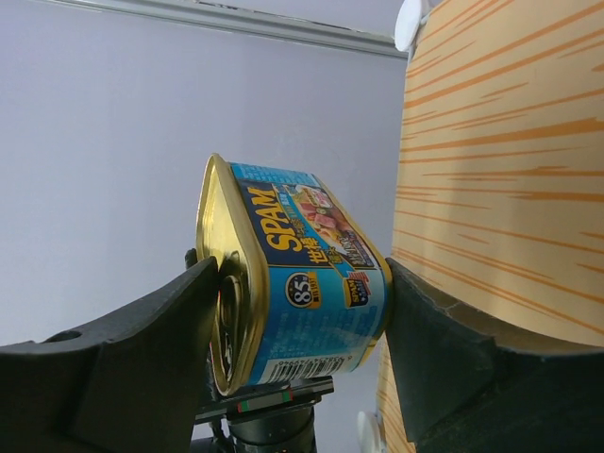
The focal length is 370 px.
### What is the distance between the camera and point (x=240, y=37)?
67.4 cm

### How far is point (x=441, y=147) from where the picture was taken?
20.9 cm

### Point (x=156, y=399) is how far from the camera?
8.4 cm

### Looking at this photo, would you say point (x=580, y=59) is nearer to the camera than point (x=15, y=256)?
Yes

